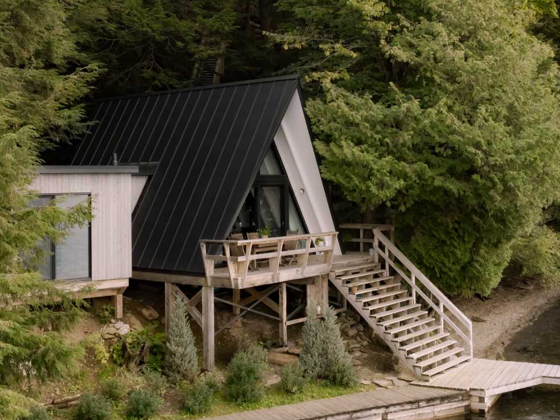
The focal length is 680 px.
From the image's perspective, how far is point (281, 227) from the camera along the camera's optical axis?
1657 cm

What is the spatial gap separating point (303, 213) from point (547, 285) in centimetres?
1437

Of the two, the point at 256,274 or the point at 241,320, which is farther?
the point at 241,320

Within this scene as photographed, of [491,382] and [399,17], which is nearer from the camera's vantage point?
[491,382]

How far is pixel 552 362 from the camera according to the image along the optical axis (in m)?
18.4

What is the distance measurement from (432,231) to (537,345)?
532 centimetres

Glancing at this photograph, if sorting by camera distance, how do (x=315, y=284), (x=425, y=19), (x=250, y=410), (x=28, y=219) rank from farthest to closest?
(x=425, y=19) > (x=315, y=284) > (x=250, y=410) > (x=28, y=219)

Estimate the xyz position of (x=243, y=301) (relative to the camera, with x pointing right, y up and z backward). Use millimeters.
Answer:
(-913, -2324, -17679)

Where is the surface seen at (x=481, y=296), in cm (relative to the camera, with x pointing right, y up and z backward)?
(725, -310, -2461)

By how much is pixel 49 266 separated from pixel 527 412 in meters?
10.3

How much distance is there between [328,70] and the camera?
65.8ft

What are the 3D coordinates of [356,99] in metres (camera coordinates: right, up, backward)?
(2.01, 2.91, -17.63)

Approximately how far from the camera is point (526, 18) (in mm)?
21667

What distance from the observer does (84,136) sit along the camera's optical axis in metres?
19.0

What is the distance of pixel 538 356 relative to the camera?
748 inches

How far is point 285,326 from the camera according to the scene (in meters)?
16.2

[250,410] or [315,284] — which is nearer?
[250,410]

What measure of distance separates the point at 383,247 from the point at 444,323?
8.48 ft

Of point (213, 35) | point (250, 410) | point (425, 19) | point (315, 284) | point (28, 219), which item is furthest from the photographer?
point (213, 35)

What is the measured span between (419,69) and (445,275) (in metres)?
5.79

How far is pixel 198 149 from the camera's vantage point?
628 inches

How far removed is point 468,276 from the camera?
18.5 m

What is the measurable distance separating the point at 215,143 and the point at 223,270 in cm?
310
